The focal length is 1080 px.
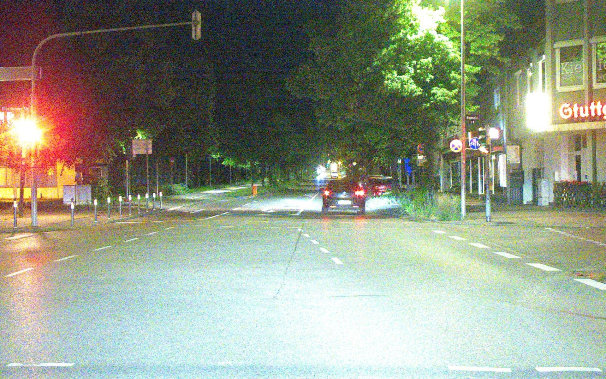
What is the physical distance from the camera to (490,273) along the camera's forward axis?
17442 millimetres

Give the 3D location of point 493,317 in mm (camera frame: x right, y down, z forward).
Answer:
(2086, 1418, 11706)

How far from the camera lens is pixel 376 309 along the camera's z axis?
40.4 ft

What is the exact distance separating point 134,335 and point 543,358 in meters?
3.79

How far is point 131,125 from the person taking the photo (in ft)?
194

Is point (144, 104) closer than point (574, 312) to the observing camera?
No

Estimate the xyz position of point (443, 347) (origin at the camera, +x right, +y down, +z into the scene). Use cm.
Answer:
(130, 146, 984)

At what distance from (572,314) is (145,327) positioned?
16.0ft

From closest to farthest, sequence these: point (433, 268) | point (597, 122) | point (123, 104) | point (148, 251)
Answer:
point (433, 268) → point (148, 251) → point (597, 122) → point (123, 104)

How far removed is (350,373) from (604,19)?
110ft

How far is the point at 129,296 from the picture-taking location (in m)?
13.4

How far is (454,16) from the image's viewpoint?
39.9m

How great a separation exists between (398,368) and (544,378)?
1.14 m

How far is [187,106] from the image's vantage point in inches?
2690

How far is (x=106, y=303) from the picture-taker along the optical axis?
12.8 metres

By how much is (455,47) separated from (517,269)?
21.8m

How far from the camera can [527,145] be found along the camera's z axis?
51.3 m

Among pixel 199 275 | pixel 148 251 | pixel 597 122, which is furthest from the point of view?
pixel 597 122

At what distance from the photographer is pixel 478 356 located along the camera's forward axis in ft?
30.3

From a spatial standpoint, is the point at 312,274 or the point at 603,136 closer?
the point at 312,274

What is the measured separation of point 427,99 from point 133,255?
2139cm

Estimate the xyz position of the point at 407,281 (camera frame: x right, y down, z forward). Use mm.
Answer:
(1554, 1391, 15757)

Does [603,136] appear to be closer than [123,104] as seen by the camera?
Yes
